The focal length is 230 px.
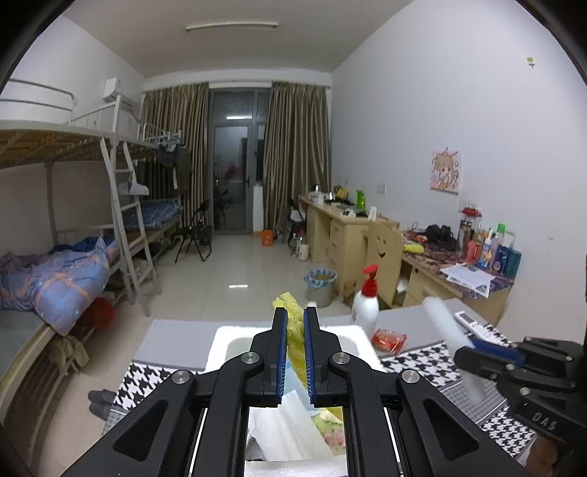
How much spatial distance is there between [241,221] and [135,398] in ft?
12.402

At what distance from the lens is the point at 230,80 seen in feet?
9.458

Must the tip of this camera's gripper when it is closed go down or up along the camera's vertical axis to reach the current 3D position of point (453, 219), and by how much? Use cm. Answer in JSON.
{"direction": "up", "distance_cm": 28.2}

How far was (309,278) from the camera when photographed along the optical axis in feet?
5.997

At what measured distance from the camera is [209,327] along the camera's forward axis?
48.0 cm

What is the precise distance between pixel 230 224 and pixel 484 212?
3689 millimetres

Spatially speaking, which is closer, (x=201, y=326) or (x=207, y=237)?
(x=201, y=326)

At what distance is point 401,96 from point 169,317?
2.867m

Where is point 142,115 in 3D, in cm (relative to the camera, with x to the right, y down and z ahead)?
(-266.8, -245.0, 268.0)

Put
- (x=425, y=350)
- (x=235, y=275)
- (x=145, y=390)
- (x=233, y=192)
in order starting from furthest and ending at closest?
1. (x=233, y=192)
2. (x=235, y=275)
3. (x=425, y=350)
4. (x=145, y=390)

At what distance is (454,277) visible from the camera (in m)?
0.787

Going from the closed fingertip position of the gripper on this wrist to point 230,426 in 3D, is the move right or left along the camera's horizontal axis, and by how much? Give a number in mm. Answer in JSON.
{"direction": "left", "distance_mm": 17}

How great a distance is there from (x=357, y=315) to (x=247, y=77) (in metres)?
4.143

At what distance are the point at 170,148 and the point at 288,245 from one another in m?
2.169

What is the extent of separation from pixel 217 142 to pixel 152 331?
372.6 centimetres

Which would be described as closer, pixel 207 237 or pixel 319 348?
pixel 319 348

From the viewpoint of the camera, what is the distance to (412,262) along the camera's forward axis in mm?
991

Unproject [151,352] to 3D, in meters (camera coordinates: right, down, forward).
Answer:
(-0.299, 0.202, 0.369)

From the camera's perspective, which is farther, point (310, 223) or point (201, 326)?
point (310, 223)

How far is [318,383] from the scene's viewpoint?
0.069m

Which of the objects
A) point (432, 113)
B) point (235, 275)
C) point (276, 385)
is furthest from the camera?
point (235, 275)

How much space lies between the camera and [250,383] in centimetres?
7.0

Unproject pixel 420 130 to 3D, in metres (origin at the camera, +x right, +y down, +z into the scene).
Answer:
(1.044, -1.046, 1.464)

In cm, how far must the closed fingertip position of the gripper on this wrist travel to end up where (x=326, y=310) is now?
181.3

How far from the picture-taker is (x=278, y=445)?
0.531 feet

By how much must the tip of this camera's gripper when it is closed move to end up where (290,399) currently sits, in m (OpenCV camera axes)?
(-0.006, 0.128, 0.090)

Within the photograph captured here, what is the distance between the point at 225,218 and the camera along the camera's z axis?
381.4 cm
